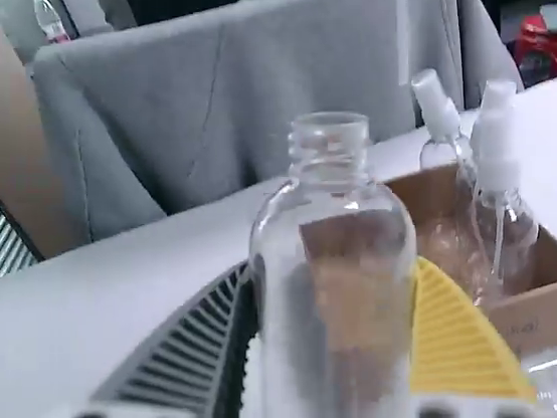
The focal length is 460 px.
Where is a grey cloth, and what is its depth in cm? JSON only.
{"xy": [167, 116], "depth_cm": 36.3}
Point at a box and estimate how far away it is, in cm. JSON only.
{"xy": [543, 318], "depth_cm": 24.4}
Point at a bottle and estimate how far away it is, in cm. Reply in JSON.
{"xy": [333, 247], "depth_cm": 9.1}
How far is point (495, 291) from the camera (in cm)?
25.9
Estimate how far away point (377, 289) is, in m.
0.094
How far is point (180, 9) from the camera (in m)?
0.396
